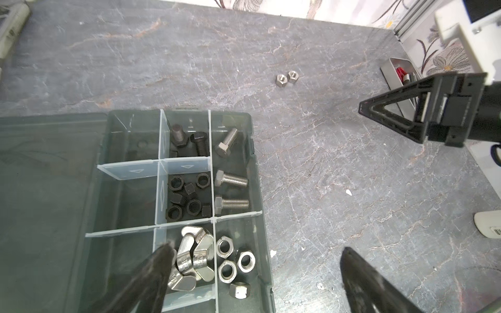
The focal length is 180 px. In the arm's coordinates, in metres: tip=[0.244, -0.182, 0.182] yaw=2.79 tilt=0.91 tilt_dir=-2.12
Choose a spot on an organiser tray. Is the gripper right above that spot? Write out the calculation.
Organiser tray: at (254, 176)
Going straight down, the gripper lands at: (224, 244)
Gap right in the image ≈ 0.034 m
Gap up in the image ≈ 0.084 m
Image right, in the arm's axes = (cos(yaw), sin(yaw)) = (cos(2.79), sin(2.79)) = (-0.939, 0.344)
Image up, in the arm's axes = (-sin(yaw), cos(yaw)) = (-0.344, -0.939)
Move = gap right * image right + gap up * image up = 0.034 * (-0.939, 0.344) + 0.084 * (-0.344, -0.939) = (-0.061, -0.067) m
Goal = tip + move = (0.244, -0.182) + (-0.061, -0.067) = (0.183, -0.249) m
Length of the move = sqrt((-0.061)^2 + (-0.067)^2) = 0.091 m
Lined up (within 0.02 m)? 0.091 >= 0.02, so no
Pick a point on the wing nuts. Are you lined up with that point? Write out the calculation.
Wing nuts: at (201, 259)
Going straight down, the gripper lands at: (224, 244)
Gap right in the image ≈ -0.031 m
Gap up in the image ≈ -0.015 m
Image right, in the arm's axes = (cos(yaw), sin(yaw)) = (cos(2.79), sin(2.79)) = (-0.939, 0.344)
Image up, in the arm's axes = (-sin(yaw), cos(yaw)) = (-0.344, -0.939)
Move = gap right * image right + gap up * image up = -0.031 * (-0.939, 0.344) + (-0.015) * (-0.344, -0.939) = (0.034, 0.003) m
Goal = tip + move = (0.244, -0.182) + (0.034, 0.003) = (0.278, -0.179) m
Length of the move = sqrt(0.034^2 + 0.003^2) = 0.034 m
Lined up (within 0.02 m)? 0.034 >= 0.02, so no
